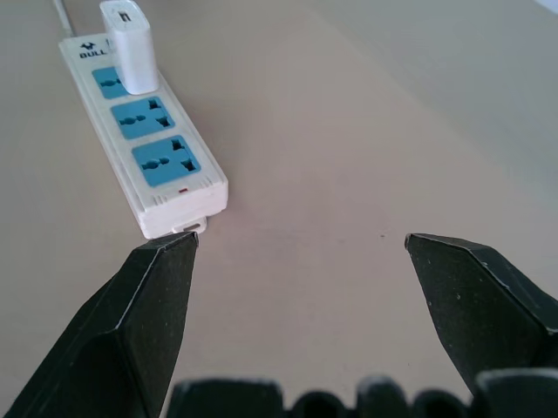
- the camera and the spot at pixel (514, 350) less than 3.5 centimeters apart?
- No.
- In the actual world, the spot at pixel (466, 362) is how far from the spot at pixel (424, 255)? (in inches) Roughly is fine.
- 1 inch.
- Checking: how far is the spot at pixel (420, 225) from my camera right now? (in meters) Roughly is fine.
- 0.27 meters.
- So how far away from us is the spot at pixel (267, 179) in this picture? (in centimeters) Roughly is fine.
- 27 centimeters.
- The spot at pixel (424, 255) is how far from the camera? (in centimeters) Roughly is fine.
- 9 centimeters.
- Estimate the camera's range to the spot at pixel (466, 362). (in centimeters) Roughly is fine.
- 8 centimeters.
